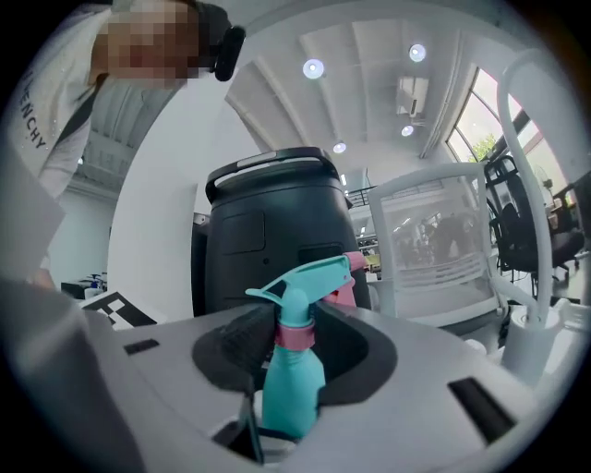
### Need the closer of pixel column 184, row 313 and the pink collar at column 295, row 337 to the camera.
The pink collar at column 295, row 337.

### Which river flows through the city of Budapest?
The Danube flows through Budapest.

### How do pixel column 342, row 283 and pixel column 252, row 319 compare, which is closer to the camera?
Pixel column 252, row 319.

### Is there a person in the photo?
Yes, at the left.

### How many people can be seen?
One person.

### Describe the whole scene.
A fisheye view shows a teal spray bottle with pink parts in front of the camera, with a large dark container or case behind it. A person in a white top with lettering leans in from the left, and a white mesh-backed chair stands to the right. The room is bright, with a high white ceiling, round lights and large windows.

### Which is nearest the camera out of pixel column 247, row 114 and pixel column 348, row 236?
Pixel column 348, row 236.

